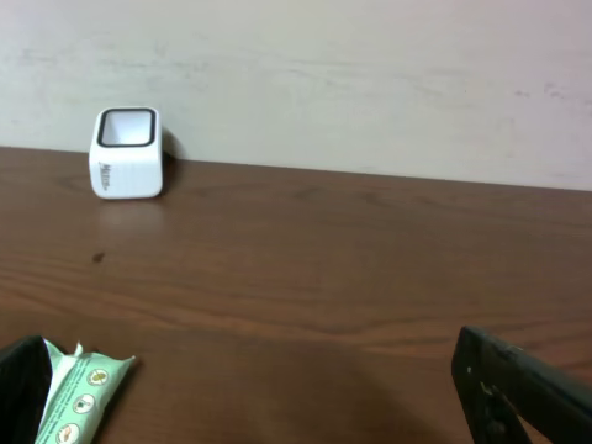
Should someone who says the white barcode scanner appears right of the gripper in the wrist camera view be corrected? yes
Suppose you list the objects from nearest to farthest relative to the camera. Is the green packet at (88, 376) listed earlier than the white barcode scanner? yes
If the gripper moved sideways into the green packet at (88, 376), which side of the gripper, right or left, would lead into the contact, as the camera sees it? left
